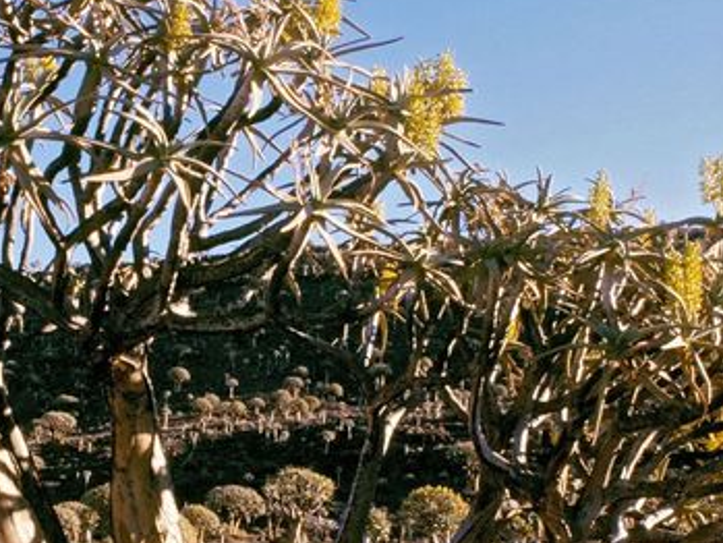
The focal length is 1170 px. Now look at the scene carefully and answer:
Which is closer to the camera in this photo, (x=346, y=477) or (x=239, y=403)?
(x=346, y=477)

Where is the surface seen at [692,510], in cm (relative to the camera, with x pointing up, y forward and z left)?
(-144, 722, -198)

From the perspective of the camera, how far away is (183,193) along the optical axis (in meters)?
5.01

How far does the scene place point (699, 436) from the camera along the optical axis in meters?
6.23

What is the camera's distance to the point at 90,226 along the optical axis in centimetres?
542

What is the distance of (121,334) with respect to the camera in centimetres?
593

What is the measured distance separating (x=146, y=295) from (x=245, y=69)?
1.26 metres

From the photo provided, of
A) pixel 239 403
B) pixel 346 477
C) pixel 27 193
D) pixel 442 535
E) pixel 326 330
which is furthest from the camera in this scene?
pixel 239 403

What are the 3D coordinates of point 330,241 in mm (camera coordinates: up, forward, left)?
(133, 5169, 141)

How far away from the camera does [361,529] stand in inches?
260

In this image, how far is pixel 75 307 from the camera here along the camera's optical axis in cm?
605

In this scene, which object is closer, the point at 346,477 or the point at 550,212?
the point at 550,212

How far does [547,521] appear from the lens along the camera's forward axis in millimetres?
5855

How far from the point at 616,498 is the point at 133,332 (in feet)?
8.40

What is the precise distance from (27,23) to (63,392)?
54.5 metres

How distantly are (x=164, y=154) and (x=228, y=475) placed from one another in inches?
1643

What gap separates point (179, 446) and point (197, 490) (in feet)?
15.6

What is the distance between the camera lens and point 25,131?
16.1ft

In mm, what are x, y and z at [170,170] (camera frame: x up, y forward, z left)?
(437, 5013, 828)

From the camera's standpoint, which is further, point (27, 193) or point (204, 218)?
point (204, 218)

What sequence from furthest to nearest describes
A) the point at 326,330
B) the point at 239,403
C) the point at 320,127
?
1. the point at 239,403
2. the point at 326,330
3. the point at 320,127

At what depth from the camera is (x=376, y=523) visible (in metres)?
33.0

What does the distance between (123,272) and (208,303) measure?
1073 inches
